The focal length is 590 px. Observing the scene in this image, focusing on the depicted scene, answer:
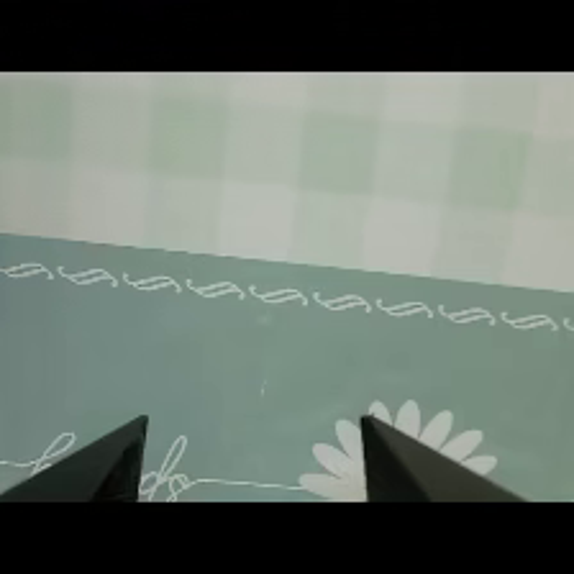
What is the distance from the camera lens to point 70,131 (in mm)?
314

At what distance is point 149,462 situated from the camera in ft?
1.155

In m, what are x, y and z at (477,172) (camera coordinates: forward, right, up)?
(0.318, 0.124, 0.079)

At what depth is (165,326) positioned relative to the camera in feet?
1.107

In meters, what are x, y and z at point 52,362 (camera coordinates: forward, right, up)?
(0.341, -0.114, -0.025)

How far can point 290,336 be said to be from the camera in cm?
33.9

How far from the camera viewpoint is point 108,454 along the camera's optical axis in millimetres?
159

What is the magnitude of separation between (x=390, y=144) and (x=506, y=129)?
2.41 inches

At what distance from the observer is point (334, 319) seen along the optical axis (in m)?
0.336

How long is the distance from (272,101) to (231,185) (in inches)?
1.92

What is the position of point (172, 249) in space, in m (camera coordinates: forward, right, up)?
(0.328, -0.043, 0.039)

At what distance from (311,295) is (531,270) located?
0.406 feet

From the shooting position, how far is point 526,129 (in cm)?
31.4

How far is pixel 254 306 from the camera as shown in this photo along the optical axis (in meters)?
0.335

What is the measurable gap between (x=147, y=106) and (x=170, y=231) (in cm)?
6.7

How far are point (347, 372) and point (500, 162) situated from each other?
142 mm

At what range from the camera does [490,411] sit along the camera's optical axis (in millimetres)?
346

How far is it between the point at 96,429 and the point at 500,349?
0.241 meters
